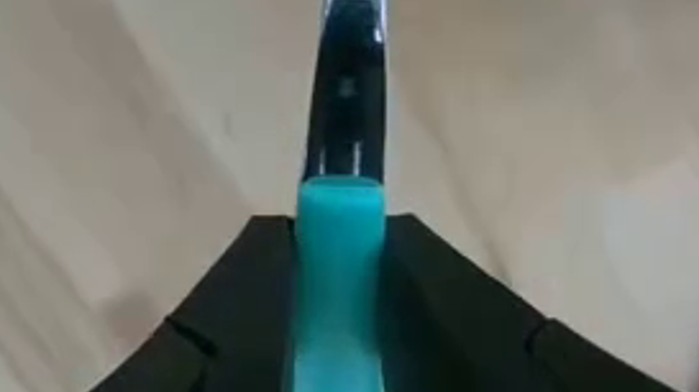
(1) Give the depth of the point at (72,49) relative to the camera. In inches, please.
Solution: 6.5 inches.
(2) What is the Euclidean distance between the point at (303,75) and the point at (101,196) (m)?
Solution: It's about 0.051 meters.
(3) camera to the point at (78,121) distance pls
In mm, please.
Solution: 170 millimeters.
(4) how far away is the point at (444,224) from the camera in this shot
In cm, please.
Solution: 18.6 centimeters, roughly.
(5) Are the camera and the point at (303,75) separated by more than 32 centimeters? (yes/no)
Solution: no
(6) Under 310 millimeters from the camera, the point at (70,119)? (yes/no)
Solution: yes
